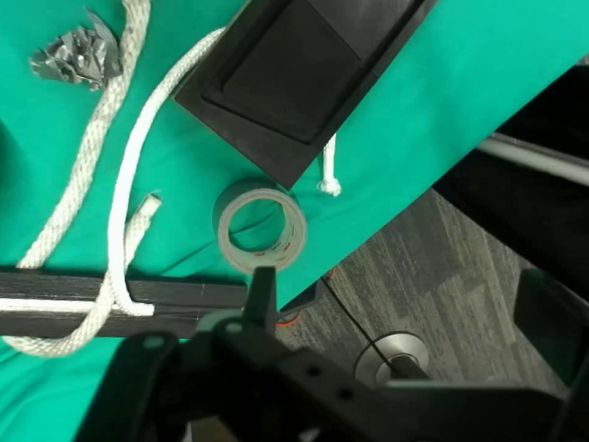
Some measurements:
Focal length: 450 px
How far does the camera sit from point 474,402, in centimetres? Roughly is fine. Return JSON.

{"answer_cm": 9}

How far does the camera sit from point 305,180, in centimetres? Roughly is fine. Return JSON.

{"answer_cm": 52}

How far does the camera sit from point 41,378, in centimetres? Roughly is fine. Return JSON.

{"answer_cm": 49}

How far does the camera sit from point 408,70, in centimetres? Roughly is fine. Return JSON.

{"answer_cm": 50}

How far does the camera sit from point 229,100, in centimetres? Roughly is fine. Return JSON.

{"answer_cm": 44}

